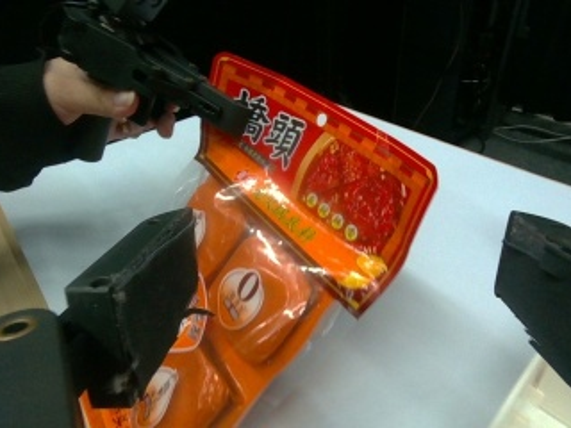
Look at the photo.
What is the depth value of the spot at <122, 173>? [cm] Digits only.
52.5
Could you estimate how far the spot at <527, 355> is from the camera? [cm] Digits only.
26.8
distance from the spot at <352, 214> to the spot at <557, 115>? [cm] Digits only.
225.5
